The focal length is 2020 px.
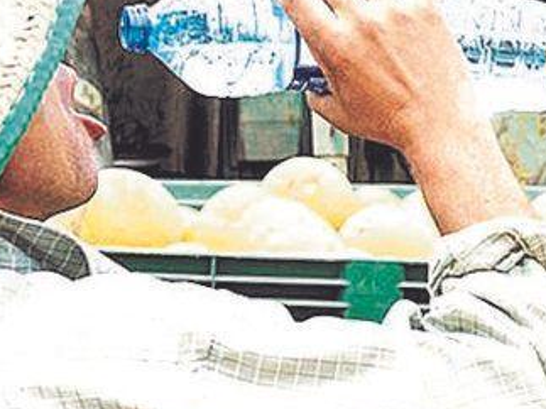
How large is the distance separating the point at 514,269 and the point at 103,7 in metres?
3.34

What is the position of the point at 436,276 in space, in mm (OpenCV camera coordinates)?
(135, 59, 1663)

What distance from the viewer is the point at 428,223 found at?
3.13 m

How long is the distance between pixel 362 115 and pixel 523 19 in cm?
241

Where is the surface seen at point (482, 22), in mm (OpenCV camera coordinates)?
(412, -357, 3973)

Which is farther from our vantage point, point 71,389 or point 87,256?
point 87,256

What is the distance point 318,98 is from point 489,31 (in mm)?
2164

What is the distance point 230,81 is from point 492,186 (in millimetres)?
1607

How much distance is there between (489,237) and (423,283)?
0.91 metres

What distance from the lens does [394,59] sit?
1.71m

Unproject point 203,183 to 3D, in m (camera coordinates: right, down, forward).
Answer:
(-0.13, -0.04, 3.69)

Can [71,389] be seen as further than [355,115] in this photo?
No

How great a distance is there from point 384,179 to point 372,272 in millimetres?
2140

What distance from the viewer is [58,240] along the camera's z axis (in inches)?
67.3

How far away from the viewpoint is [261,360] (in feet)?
4.97

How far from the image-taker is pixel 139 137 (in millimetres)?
5028

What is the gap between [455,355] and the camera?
60.9 inches

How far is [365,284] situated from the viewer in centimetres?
254

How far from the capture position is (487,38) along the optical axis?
3954 millimetres

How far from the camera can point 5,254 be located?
1.67m
